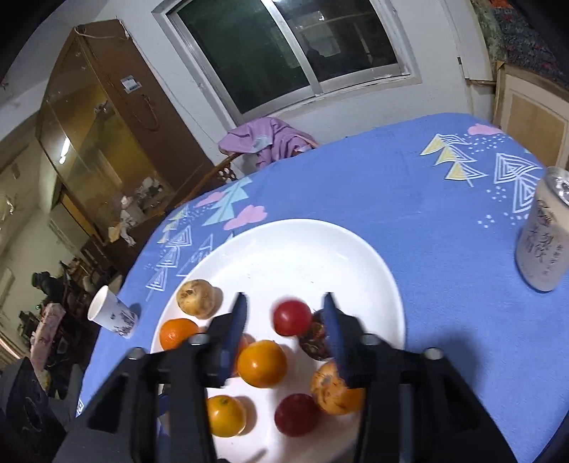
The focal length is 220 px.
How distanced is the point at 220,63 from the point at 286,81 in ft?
1.463

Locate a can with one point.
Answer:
[544, 242]

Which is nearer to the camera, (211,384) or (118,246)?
(211,384)

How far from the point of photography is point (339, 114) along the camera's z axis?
1.006m

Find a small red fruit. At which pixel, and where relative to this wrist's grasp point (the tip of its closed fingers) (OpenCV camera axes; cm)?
(292, 317), offset (0.4, 1.6, 2.0)

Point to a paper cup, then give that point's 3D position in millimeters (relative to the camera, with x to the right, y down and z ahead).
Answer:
[112, 316], at (-285, 121, 260)

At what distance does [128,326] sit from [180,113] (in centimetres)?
131.5

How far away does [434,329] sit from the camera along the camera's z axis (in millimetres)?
131

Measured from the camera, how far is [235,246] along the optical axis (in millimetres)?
263

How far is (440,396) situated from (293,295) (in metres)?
0.170

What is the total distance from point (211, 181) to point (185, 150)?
325mm

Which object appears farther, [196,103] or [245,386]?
[196,103]

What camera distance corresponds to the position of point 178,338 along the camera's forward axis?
0.583 feet

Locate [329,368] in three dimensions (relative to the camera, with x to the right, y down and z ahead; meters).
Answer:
(0.027, 0.077, 0.117)

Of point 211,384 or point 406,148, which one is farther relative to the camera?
point 406,148

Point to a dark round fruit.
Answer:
(314, 338)

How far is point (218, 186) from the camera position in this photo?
1.189m

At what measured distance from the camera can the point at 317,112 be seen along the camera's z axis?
3.387ft

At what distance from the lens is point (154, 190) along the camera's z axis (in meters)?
1.327

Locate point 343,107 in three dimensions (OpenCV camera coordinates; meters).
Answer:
(0.304, -0.718, 0.977)

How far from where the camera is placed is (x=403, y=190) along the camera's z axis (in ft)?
0.794
